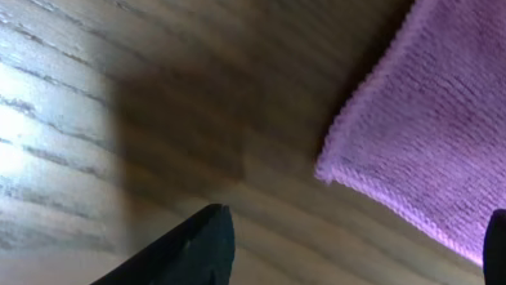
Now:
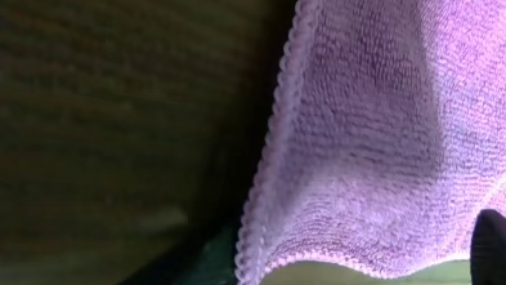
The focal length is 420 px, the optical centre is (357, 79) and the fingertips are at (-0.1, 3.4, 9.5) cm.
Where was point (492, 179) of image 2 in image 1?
out of view
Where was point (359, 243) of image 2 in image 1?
[440, 205]
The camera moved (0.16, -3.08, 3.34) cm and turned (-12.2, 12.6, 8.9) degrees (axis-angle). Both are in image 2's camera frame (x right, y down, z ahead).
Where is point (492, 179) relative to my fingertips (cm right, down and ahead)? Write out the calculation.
Same point in image 1: out of view, so can't triangulate
Depth by eye ≈ 15.3 cm
Right of the camera = (x − centre x) × depth ÷ focal length = (492 − 357) × 15.3 ÷ 420 = 4.9 cm
Down from the camera = (y − centre y) × depth ÷ focal length = (179 − 79) × 15.3 ÷ 420 = 3.6 cm
Offset = (right, down, depth) − fingertips = (4.9, 3.6, 15.3) − (-0.1, 3.4, 9.5) = (5.0, 0.2, 5.8) cm
Would closing now pinch that exact spot? no
